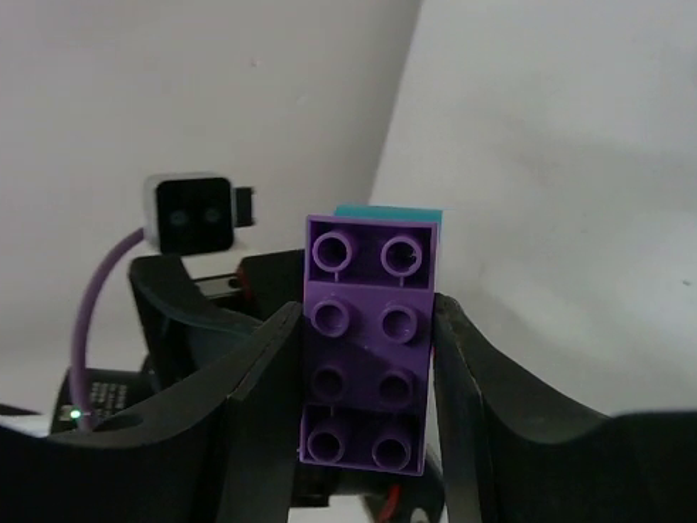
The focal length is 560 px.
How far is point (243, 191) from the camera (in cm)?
31.5
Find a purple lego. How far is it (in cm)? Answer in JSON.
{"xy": [369, 267], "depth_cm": 13.3}
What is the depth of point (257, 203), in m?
0.727
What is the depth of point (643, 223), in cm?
31.0
